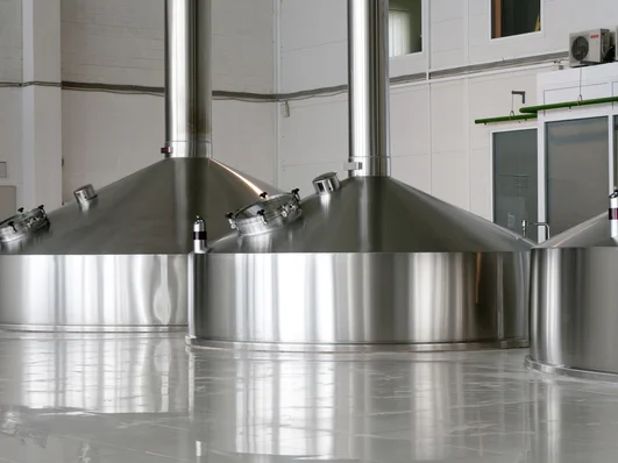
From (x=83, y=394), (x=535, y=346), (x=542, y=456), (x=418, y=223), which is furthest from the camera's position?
(x=418, y=223)

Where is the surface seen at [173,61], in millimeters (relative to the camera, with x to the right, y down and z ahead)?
(-1376, -1738, 12730)

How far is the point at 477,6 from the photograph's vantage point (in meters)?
17.4

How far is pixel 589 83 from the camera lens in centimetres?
1400

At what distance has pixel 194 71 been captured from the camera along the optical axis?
41.8 feet

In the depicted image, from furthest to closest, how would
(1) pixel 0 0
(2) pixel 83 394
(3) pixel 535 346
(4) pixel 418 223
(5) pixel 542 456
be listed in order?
(1) pixel 0 0, (4) pixel 418 223, (3) pixel 535 346, (2) pixel 83 394, (5) pixel 542 456

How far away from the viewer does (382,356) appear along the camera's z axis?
30.6 ft

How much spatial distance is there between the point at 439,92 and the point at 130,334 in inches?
315

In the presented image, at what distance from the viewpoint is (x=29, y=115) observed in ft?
61.1

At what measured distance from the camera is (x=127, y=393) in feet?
23.0

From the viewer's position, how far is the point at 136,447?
5091mm

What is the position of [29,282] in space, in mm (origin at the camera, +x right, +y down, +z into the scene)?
(-2664, 483, 11912)

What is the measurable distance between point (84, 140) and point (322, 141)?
12.7 feet

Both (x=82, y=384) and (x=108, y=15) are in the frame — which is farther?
(x=108, y=15)

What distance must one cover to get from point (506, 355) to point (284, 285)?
1.77 meters

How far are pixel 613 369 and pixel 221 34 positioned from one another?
14.7 meters

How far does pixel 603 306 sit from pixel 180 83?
21.2ft

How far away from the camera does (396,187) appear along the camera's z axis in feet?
34.9

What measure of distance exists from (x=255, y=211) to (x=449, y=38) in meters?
8.66

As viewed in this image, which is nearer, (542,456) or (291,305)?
(542,456)

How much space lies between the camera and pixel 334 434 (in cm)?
545

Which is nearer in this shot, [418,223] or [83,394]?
[83,394]

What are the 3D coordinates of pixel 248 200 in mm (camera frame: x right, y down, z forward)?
(-606, -309, 12509)
